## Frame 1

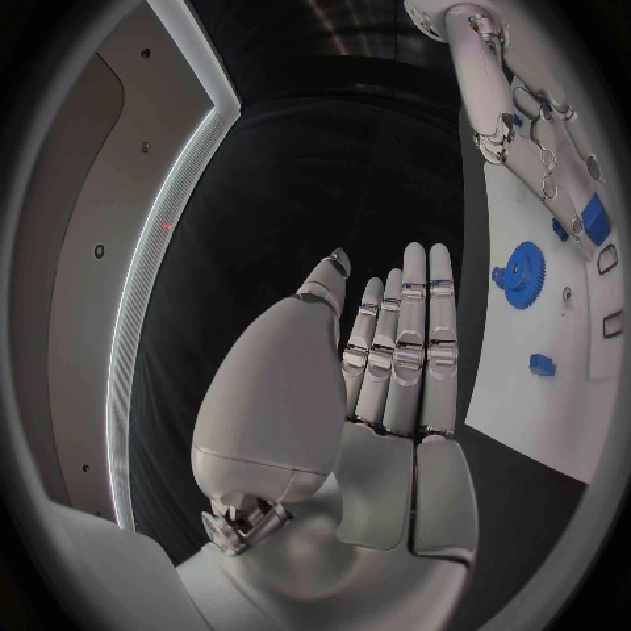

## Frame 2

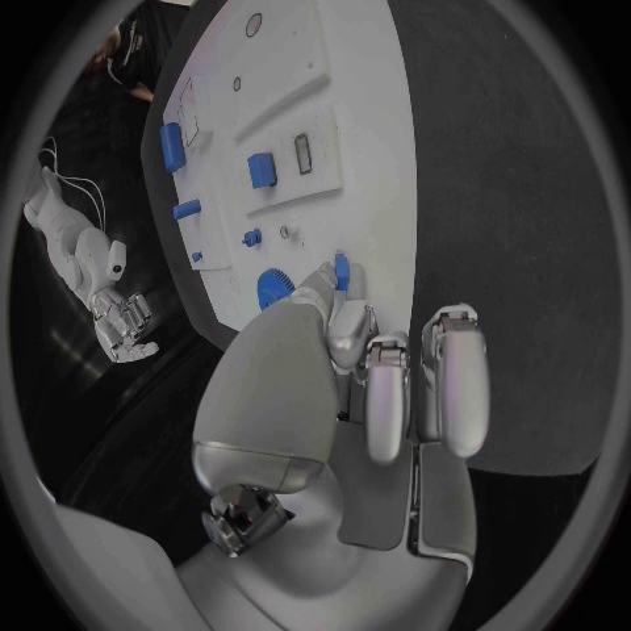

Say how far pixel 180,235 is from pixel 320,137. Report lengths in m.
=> 0.361 m
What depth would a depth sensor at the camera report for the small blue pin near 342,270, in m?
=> 0.128 m
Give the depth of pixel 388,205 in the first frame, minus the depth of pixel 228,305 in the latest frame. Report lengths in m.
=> 0.242 m
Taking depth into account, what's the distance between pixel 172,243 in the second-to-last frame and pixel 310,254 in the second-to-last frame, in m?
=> 0.985 m
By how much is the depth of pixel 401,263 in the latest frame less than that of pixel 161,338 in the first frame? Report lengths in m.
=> 0.633 m
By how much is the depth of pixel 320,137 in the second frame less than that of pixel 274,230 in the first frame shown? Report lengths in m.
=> 0.543 m
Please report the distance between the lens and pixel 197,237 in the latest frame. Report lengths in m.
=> 0.244 m
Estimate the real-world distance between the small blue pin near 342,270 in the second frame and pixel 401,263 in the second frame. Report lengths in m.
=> 0.044 m
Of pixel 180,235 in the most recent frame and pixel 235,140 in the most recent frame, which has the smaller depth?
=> Pixel 235,140 in the most recent frame
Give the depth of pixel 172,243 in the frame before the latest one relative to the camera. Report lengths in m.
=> 0.898 m
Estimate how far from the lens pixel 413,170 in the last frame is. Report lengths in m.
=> 0.088 m
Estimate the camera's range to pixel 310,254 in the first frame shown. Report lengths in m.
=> 0.582 m
